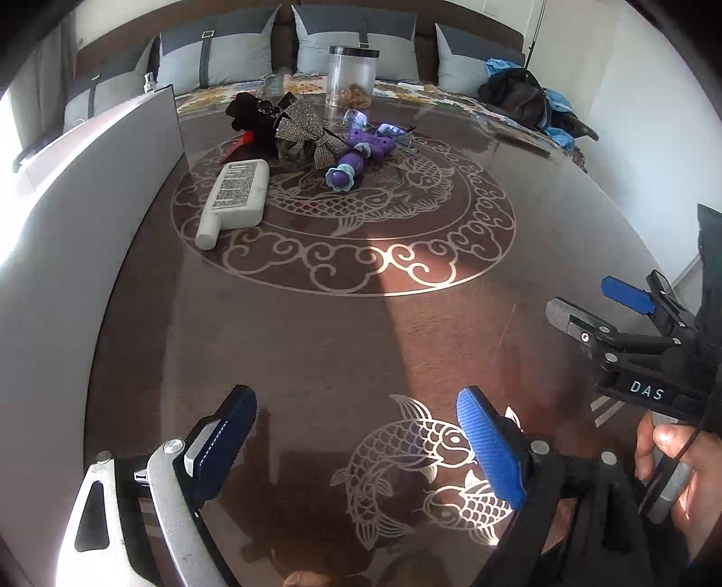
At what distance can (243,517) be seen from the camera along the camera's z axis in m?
0.096

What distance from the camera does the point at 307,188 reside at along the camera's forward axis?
0.226 meters

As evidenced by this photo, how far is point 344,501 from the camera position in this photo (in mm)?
106

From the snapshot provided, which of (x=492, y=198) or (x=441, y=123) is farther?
(x=441, y=123)

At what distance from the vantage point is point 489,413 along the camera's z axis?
0.092 metres

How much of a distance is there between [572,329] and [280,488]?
17.6cm

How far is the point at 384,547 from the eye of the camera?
0.095 m

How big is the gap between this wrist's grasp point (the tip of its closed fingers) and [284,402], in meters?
0.035

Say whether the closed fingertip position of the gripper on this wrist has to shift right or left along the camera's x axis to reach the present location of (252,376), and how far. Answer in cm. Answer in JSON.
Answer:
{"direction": "left", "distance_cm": 5.2}

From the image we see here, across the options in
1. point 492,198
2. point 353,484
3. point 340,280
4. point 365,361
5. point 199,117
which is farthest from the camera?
point 199,117

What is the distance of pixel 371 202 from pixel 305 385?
16.2 centimetres

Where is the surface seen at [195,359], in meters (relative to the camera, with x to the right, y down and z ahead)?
(-0.087, 0.025, 0.135)

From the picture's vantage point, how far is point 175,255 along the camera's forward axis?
17.2 cm

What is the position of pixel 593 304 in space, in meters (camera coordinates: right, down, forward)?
(0.233, -0.009, 0.196)

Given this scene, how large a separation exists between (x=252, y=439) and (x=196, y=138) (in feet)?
1.293

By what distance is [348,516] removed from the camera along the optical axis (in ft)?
0.336

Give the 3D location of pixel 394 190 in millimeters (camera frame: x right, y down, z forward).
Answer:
(37, -113, 237)

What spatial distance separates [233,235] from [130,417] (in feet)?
0.471

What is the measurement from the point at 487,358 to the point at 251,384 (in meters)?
0.135

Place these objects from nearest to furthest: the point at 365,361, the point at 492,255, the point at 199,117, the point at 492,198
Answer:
the point at 365,361 → the point at 492,255 → the point at 492,198 → the point at 199,117

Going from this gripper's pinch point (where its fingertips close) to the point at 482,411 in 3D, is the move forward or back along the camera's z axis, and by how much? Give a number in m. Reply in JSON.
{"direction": "back", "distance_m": 0.035}

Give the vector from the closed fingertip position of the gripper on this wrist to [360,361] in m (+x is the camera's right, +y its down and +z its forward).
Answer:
(0.004, -0.009, 0.015)

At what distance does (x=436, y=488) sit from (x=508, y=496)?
58 mm

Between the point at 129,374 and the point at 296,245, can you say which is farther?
the point at 296,245

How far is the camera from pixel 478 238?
21.5 centimetres

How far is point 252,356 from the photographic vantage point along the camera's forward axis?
140 millimetres

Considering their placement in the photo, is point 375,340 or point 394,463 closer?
point 394,463
